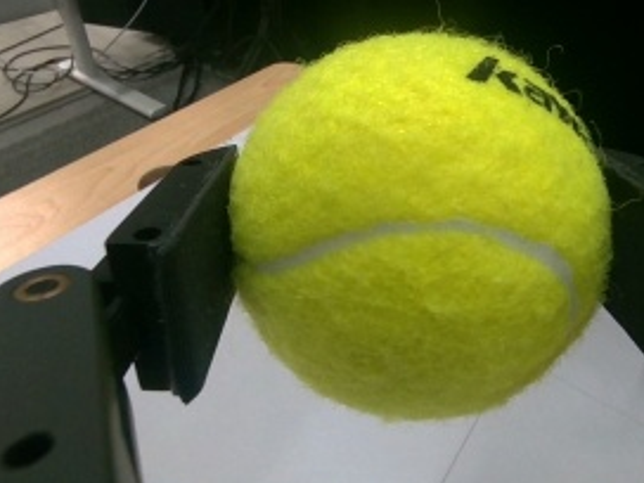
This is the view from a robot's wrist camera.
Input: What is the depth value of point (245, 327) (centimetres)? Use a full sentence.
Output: The camera sees point (245, 327) at a depth of 33 cm.
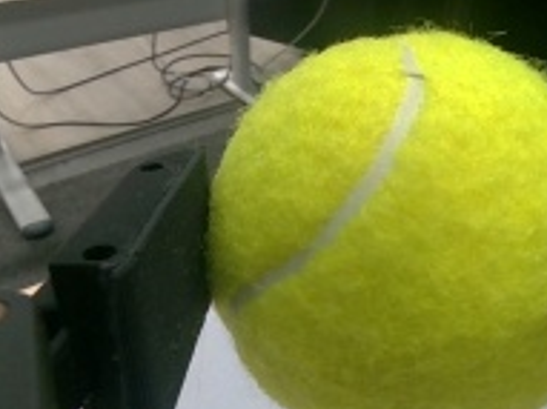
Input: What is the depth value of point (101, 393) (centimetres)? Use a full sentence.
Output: The camera sees point (101, 393) at a depth of 8 cm.
